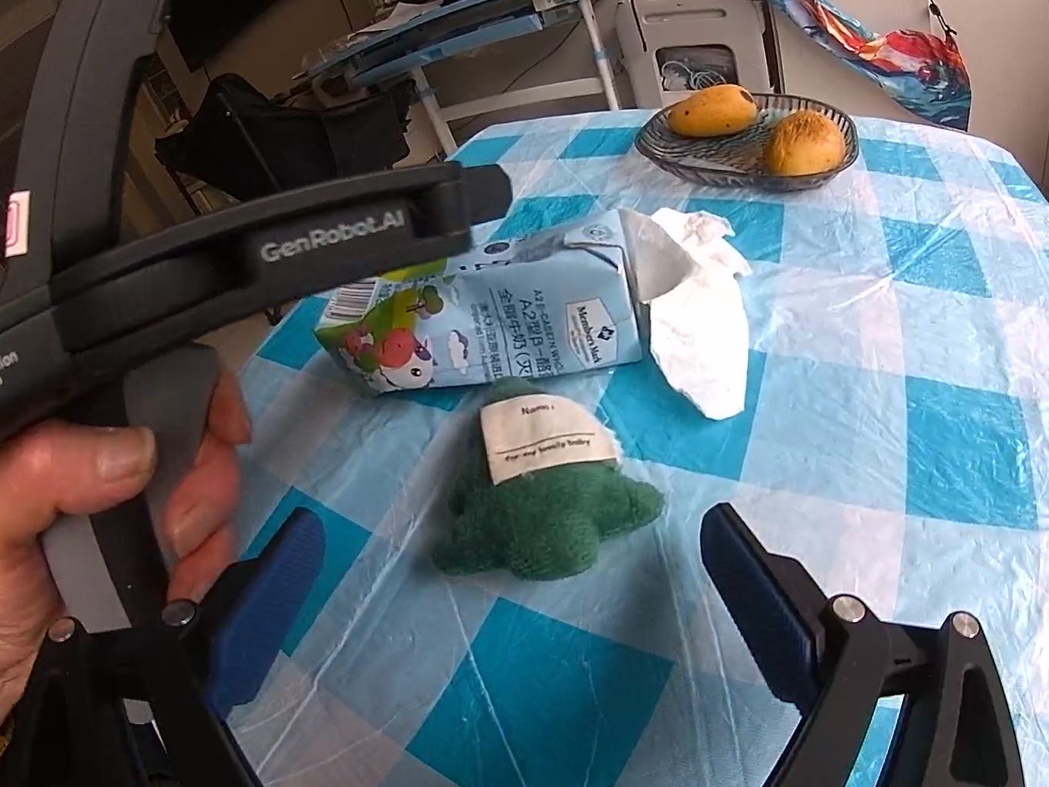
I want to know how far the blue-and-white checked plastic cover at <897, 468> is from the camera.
10.6cm
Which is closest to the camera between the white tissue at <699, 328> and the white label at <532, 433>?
The white label
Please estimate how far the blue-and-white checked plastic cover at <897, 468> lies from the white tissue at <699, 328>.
8.4cm
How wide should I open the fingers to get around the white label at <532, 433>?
3.3cm
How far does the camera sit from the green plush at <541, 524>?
11.3cm
